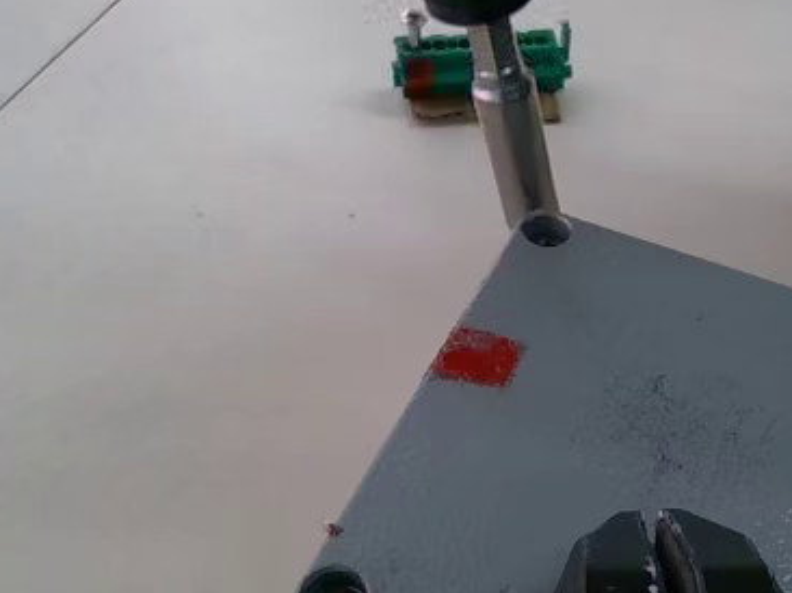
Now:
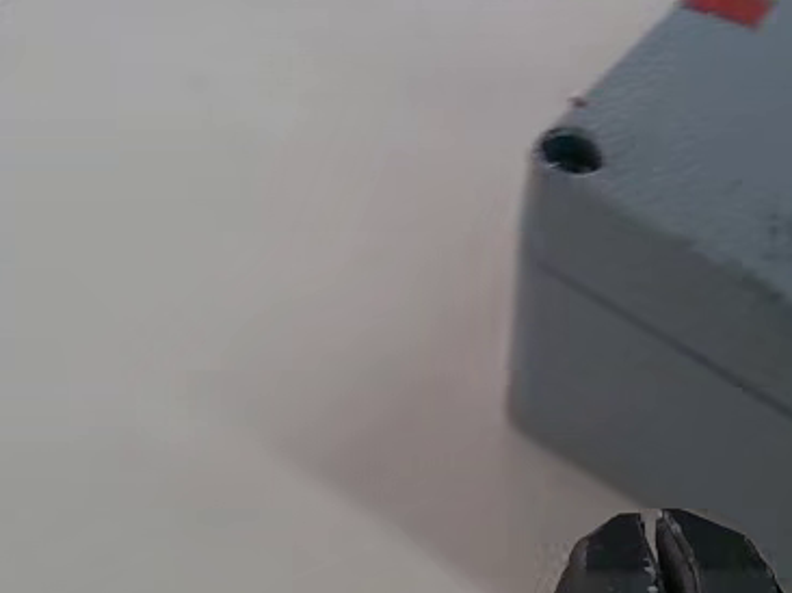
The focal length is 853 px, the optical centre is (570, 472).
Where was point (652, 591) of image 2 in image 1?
on the gripper
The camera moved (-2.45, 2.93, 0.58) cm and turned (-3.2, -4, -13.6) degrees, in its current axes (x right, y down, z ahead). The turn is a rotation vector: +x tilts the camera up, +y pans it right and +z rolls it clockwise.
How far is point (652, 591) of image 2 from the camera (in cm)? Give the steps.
Match in image 1: it moves with the camera, so can't triangulate
Depth ≈ 7.3 cm
